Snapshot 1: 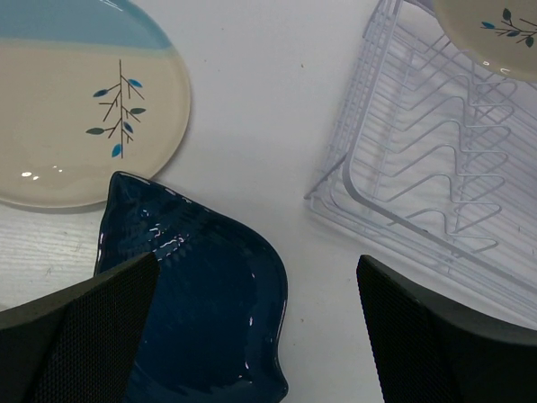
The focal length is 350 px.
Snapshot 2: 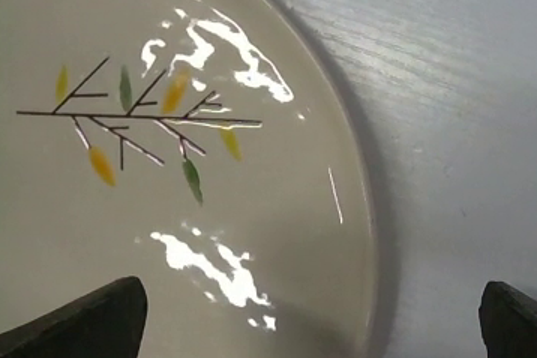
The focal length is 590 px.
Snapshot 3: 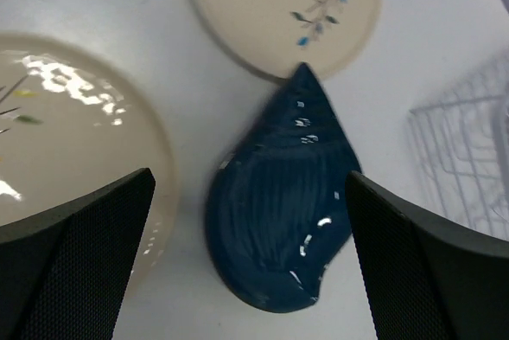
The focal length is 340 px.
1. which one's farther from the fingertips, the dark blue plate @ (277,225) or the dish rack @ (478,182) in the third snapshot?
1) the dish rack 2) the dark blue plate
1
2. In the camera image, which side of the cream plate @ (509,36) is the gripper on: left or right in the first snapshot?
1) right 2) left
2
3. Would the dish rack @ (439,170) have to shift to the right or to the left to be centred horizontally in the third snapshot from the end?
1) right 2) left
2
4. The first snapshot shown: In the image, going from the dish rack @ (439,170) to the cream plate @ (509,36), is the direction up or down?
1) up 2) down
1
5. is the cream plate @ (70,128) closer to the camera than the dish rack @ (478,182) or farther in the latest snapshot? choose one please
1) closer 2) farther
1
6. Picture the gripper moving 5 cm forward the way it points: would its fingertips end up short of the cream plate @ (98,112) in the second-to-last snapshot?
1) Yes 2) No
1
